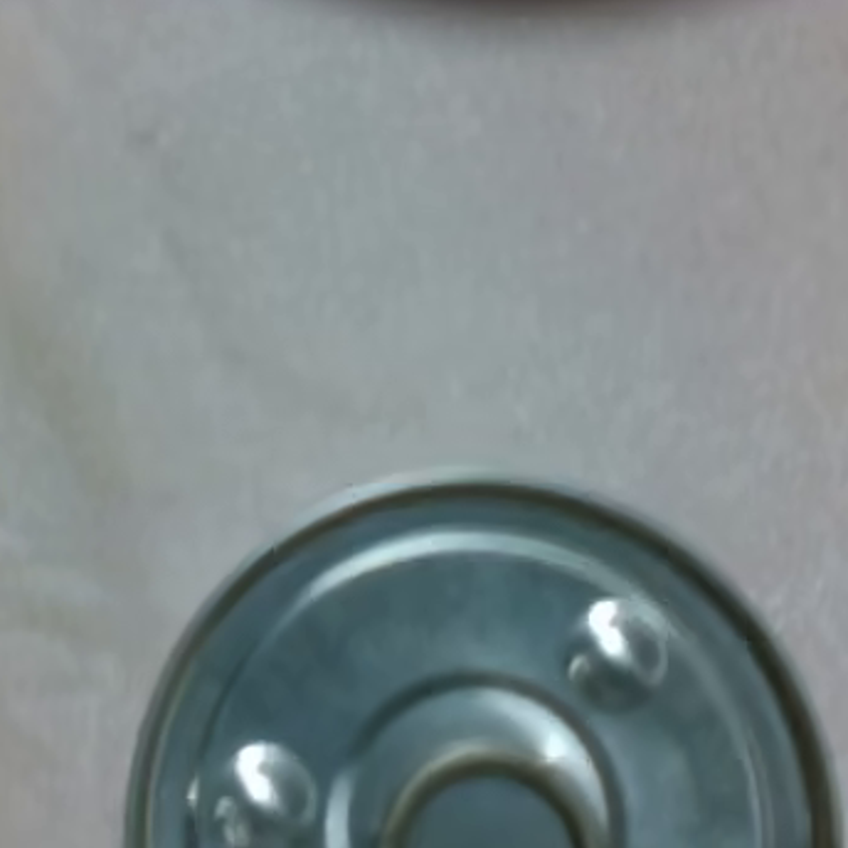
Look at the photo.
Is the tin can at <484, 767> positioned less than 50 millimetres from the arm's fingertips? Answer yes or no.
yes
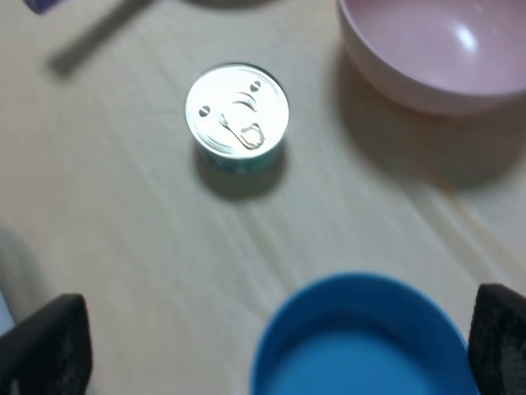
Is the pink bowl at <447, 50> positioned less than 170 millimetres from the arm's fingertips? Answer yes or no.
no
